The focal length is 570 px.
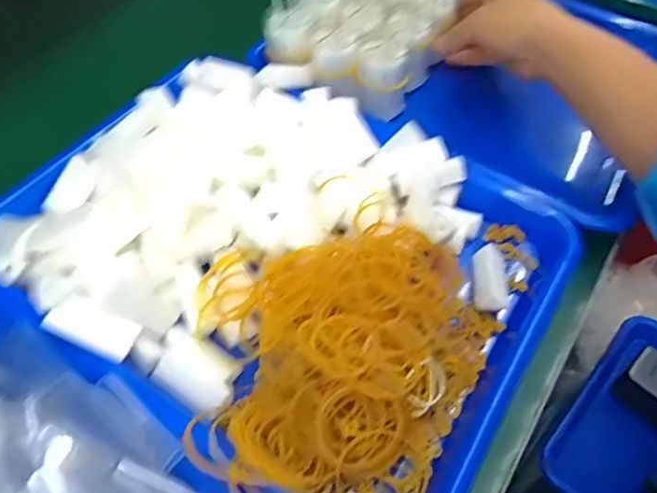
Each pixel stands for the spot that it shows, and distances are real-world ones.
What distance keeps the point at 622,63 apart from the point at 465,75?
0.16 m

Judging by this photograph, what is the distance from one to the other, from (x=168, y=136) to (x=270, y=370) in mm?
171

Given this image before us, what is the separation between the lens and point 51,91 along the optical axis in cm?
158.0

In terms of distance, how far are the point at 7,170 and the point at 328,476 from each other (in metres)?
1.63

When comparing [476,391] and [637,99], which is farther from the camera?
[637,99]

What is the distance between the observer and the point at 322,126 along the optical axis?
1.323ft

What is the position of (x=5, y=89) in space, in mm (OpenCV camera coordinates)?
(-856, -418, 1549)

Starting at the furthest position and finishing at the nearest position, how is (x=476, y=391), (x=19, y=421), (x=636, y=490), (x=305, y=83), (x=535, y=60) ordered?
(x=636, y=490) → (x=305, y=83) → (x=535, y=60) → (x=476, y=391) → (x=19, y=421)

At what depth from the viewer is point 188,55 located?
5.029 ft

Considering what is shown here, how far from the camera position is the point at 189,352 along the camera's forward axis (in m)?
0.33

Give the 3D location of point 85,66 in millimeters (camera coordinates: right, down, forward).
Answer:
(-649, -481, 1554)

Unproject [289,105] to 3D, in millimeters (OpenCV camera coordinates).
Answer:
(-28, -102, 415)

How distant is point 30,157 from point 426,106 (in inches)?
57.09

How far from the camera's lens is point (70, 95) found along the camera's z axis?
1603 millimetres

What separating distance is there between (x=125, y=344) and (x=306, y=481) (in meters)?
0.12

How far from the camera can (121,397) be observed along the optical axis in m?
0.29

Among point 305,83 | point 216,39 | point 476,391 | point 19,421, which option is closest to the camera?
point 19,421

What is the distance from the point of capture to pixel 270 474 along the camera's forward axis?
27.4 centimetres

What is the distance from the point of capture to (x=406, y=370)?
0.31m

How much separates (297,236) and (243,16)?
1.22 m

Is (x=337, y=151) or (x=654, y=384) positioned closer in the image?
(x=337, y=151)

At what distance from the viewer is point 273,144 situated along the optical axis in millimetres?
396
